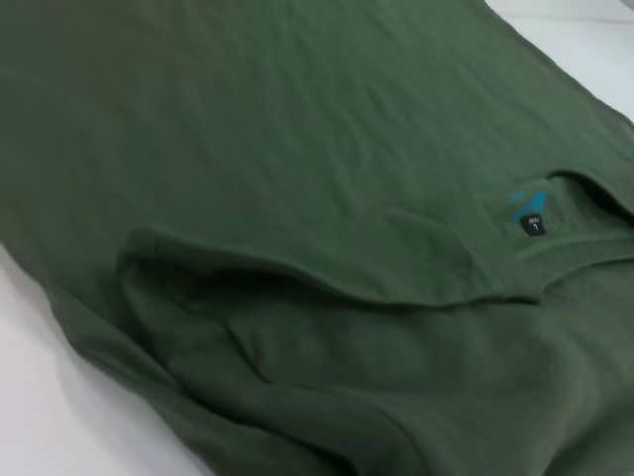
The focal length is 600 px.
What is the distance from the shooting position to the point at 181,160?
0.299m

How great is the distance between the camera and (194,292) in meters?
0.248

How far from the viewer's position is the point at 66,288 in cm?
23.0

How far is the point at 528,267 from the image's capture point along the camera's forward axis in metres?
0.340

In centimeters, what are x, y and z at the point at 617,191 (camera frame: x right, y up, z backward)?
(21.7, 3.6, -43.2)

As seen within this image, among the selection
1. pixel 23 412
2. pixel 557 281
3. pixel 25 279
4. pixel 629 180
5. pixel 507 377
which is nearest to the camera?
pixel 23 412

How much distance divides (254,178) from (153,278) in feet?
0.283

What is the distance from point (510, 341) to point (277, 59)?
23.6cm

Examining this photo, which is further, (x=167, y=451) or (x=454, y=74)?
(x=454, y=74)

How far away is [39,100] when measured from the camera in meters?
0.293

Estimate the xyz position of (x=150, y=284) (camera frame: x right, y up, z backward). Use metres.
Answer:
(-0.065, -0.017, -0.243)

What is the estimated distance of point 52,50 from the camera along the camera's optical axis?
0.324m

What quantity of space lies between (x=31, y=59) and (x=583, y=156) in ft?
1.242

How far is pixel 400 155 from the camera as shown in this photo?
373 millimetres

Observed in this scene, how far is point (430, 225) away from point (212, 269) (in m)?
0.133

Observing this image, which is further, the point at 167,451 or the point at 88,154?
the point at 88,154

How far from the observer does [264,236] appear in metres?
0.283

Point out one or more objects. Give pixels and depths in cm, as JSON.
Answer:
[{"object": "white table", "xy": [49, 397], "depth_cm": 20.0}]
